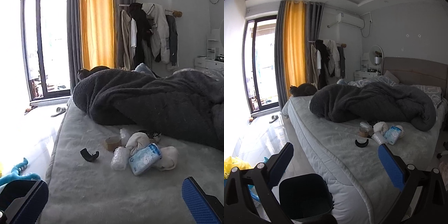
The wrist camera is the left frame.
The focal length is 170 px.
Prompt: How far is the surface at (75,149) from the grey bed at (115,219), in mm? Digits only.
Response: 254

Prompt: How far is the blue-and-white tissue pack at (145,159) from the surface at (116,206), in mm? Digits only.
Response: 123

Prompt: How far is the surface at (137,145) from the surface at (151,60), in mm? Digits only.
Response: 2224

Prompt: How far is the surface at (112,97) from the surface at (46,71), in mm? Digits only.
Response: 2258

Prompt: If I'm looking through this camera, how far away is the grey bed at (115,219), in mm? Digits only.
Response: 235

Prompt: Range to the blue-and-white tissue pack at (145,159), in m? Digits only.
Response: 0.341

